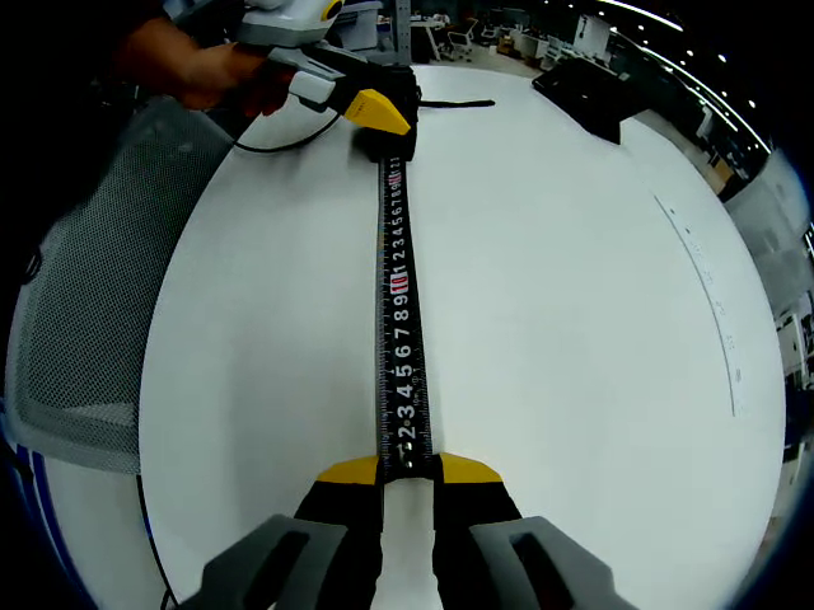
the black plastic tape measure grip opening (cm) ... 2
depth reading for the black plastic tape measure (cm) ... 12
